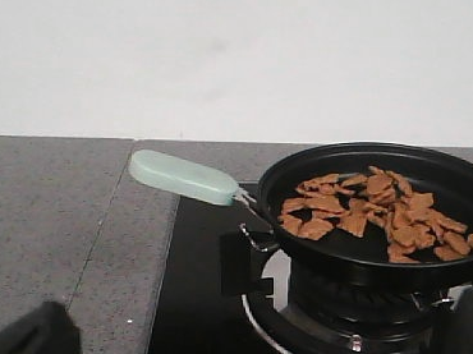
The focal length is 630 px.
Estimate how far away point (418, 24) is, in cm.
62.6
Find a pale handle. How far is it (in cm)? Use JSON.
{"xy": [165, 171], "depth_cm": 36.5}
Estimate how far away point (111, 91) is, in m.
0.656
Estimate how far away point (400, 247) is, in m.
0.382
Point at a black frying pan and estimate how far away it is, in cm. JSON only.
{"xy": [469, 193], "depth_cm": 44.5}
